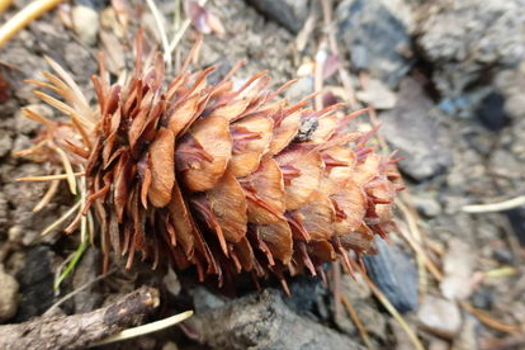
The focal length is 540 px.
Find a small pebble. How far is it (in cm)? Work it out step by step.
Pixel: (458, 270)
Edges: (455, 299), (460, 240)
Size in pixels = √((460 − 455)² + (299 − 240)²) = 59 px
Real size ≈ 1.3 cm
Distance = focal length × real size / size in pixels = 540 × 1.3 / 59 = 11.9 cm
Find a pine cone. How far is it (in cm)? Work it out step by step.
Pixel: (217, 171)
Edges: (27, 114), (388, 213)
Size in pixels = √((388 − 27)² + (213 − 114)²) = 374 px
Real size ≈ 5.7 cm
Distance = focal length × real size / size in pixels = 540 × 5.7 / 374 = 8.2 cm
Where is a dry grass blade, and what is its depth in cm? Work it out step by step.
Pixel: (146, 329)
Edges: (93, 345), (193, 313)
Size in pixels = √((193 − 93)² + (345 − 313)²) = 105 px
Real size ≈ 1.7 cm
Distance = focal length × real size / size in pixels = 540 × 1.7 / 105 = 8.7 cm
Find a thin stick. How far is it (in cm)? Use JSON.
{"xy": [155, 15], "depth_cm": 11.4}
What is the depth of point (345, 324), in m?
0.107
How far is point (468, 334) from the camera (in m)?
0.112
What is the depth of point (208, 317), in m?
0.097
